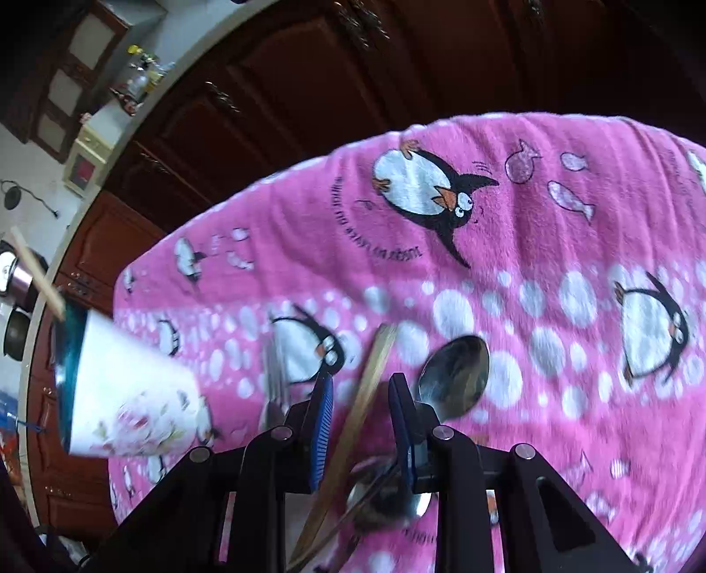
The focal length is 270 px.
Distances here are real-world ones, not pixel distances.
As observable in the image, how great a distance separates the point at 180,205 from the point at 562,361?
127.1 centimetres

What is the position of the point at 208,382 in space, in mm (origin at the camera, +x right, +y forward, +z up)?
(-119, 192, -56)

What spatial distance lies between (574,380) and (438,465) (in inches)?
2.99

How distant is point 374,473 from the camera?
0.367ft

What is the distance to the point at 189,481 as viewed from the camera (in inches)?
2.15

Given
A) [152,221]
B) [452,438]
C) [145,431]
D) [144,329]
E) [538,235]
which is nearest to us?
[452,438]

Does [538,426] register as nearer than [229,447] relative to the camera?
Yes

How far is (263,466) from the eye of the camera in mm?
63

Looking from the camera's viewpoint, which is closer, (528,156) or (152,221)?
(528,156)

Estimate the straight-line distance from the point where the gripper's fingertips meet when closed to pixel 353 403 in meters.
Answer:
0.009

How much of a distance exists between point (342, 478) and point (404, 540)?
4.6 centimetres

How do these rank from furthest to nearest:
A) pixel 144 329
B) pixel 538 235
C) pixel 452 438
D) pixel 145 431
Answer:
pixel 144 329 → pixel 145 431 → pixel 538 235 → pixel 452 438

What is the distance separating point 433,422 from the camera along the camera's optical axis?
0.278 ft

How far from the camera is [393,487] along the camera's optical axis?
10.4 centimetres

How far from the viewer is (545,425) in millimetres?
90

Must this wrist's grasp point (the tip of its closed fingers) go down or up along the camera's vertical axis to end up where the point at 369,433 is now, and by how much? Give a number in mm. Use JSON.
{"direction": "down", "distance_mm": 23}

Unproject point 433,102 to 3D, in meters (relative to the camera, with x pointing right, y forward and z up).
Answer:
(0.207, 0.542, 0.562)

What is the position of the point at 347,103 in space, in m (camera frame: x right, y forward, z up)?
(-0.024, 0.570, 0.563)

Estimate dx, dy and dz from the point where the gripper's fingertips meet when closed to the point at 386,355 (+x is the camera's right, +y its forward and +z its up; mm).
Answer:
(14, 3, 15)

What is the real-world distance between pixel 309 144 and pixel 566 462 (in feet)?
2.913

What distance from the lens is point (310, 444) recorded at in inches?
3.01

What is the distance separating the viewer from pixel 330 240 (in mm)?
137

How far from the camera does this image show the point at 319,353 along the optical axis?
0.150 m

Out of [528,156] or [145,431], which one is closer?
[528,156]

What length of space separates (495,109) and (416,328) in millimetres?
776

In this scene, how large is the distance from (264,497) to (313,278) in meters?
0.117

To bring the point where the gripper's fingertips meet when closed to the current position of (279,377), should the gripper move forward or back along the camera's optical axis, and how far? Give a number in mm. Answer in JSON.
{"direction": "forward", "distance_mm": 31}
